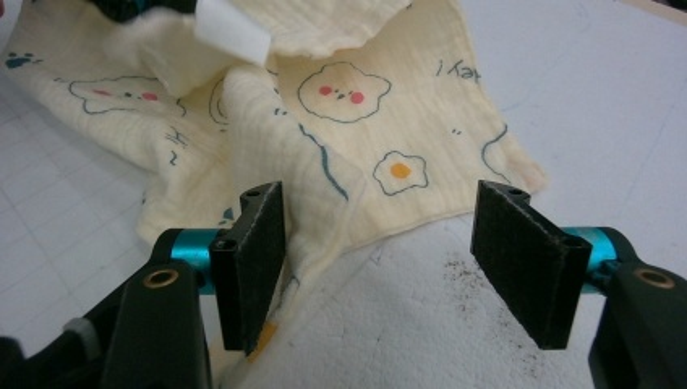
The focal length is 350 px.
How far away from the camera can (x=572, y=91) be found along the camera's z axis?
0.722 ft

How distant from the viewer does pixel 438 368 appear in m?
0.131

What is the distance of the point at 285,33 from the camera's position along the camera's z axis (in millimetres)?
190

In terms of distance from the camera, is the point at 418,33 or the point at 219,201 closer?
the point at 219,201

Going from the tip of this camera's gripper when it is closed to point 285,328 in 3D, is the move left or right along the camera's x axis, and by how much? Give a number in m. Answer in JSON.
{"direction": "left", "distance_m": 0.031}

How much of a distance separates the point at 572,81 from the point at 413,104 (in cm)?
10.9

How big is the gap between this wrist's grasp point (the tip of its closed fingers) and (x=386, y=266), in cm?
4.8

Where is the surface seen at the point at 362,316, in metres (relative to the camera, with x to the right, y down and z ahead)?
(0.008, 0.049, 0.140)

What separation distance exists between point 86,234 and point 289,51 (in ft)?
0.429

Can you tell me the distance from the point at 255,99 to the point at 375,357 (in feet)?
0.366

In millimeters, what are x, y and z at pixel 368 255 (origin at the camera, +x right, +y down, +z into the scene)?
(11, 27, 155)

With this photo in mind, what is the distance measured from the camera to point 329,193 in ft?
0.355

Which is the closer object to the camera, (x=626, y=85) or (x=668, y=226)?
(x=668, y=226)

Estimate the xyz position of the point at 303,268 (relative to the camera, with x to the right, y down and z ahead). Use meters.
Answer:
(-0.012, 0.023, 0.108)

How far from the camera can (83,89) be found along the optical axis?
192mm

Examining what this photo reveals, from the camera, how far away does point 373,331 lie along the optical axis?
13.7 centimetres

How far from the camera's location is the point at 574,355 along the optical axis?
13.5cm

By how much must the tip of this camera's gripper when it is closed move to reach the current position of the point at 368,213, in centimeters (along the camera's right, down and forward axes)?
(0.3, 0.3, 5.4)

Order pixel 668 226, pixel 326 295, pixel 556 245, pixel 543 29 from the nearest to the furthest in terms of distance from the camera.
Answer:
pixel 556 245 < pixel 326 295 < pixel 668 226 < pixel 543 29

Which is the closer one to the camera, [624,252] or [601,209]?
[624,252]

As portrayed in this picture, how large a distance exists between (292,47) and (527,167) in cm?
13.9

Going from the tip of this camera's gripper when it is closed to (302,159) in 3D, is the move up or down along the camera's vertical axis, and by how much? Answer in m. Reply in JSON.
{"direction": "up", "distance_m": 0.018}

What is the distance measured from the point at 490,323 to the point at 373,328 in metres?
0.047

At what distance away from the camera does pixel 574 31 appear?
25.7 centimetres

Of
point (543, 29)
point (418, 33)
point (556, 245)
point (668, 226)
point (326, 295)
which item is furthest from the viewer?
point (543, 29)

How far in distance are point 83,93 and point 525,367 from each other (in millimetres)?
249

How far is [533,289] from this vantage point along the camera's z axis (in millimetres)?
75
